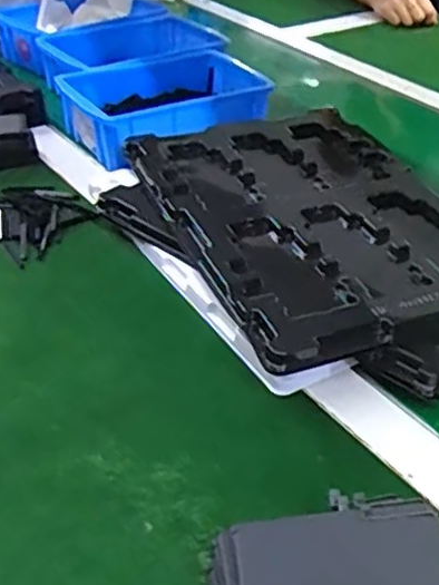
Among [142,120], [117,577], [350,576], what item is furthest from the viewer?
[142,120]

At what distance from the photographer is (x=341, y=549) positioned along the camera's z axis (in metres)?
0.339

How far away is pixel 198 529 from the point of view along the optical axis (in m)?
0.399

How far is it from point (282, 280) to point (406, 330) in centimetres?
9.4

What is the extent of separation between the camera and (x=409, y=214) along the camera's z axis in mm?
599

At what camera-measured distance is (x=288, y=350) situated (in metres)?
0.456

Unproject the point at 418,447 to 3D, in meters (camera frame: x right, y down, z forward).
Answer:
(0.121, 0.094, 0.444)

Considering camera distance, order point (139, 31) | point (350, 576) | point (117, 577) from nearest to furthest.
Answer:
1. point (350, 576)
2. point (117, 577)
3. point (139, 31)

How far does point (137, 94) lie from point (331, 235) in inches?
13.94

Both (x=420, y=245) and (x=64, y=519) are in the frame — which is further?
(x=420, y=245)

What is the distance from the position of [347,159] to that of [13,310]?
1.049ft

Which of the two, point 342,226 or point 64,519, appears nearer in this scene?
point 64,519

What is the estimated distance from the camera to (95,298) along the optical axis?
1.838 feet

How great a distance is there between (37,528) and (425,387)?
243 millimetres

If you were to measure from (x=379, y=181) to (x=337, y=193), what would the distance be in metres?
0.045

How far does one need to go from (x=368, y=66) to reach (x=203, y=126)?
35.9cm

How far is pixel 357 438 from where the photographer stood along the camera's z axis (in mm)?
448

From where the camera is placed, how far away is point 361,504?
362 millimetres

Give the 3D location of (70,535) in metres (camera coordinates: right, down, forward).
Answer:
(-0.078, 0.128, 0.400)

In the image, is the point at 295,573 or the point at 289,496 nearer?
the point at 295,573

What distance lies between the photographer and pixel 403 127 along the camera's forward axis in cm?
134.6

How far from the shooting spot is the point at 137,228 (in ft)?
1.980

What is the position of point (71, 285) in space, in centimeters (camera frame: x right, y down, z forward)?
(-11.3, -0.6, 57.3)
